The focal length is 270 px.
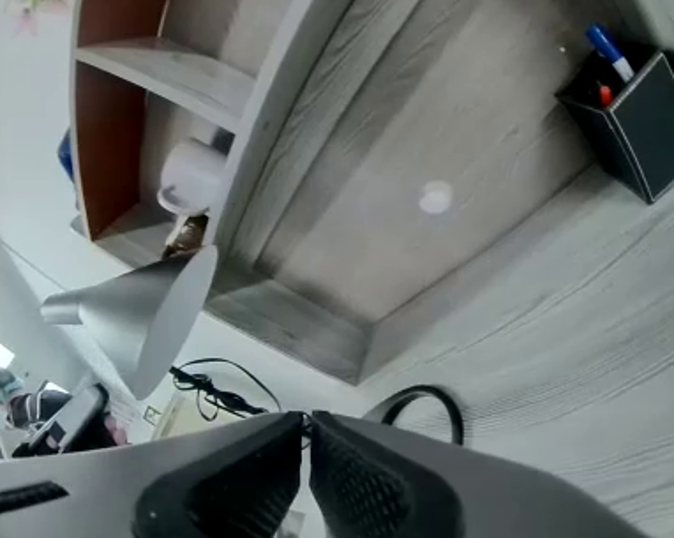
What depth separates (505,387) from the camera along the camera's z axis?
24.3 centimetres

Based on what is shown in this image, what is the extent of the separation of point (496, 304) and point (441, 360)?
0.104 metres

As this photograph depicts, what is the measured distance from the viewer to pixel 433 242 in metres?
0.402

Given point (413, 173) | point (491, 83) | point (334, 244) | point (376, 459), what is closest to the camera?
point (376, 459)

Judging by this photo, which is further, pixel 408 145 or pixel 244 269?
pixel 244 269

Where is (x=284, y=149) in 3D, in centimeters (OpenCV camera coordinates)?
(-6.5, -15.5, 32.3)

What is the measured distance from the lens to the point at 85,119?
0.699 feet

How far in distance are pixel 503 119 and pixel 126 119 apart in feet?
1.602

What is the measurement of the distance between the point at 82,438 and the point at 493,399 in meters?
0.431

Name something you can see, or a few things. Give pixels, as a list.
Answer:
- black pen holder (637, 120)
- lamp shade (145, 307)

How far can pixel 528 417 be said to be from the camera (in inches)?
8.01

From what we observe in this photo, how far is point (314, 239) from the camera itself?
435 mm

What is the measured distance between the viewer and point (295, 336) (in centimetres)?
47.3

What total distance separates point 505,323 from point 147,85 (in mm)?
445

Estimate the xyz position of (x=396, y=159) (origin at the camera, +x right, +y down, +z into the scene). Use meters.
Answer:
(0.077, -0.140, 0.330)

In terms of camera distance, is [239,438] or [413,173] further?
[413,173]

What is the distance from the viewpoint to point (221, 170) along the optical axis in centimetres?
30.0

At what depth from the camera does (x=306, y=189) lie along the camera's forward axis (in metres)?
0.374
